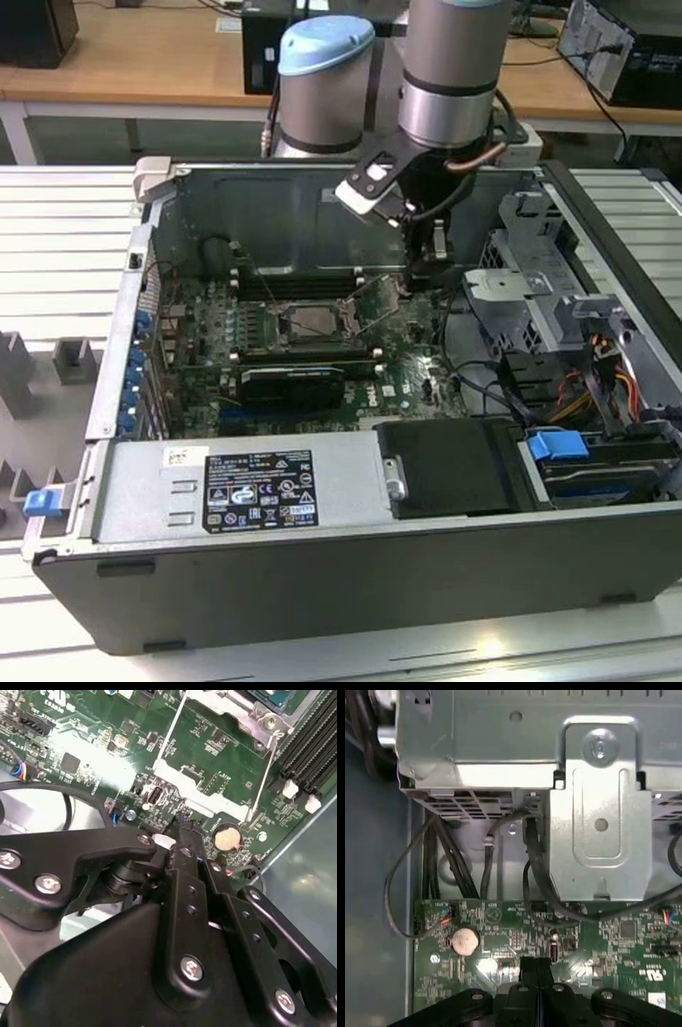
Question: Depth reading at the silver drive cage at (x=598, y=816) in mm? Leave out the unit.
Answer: 130

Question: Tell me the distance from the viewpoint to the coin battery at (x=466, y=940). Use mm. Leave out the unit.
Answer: 205

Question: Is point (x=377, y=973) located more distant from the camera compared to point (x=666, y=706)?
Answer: yes

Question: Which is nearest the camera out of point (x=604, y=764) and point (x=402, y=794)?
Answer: point (x=604, y=764)

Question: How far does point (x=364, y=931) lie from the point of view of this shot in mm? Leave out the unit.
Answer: 149

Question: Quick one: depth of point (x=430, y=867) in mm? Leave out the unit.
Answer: 227

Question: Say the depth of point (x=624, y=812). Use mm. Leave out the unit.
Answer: 130

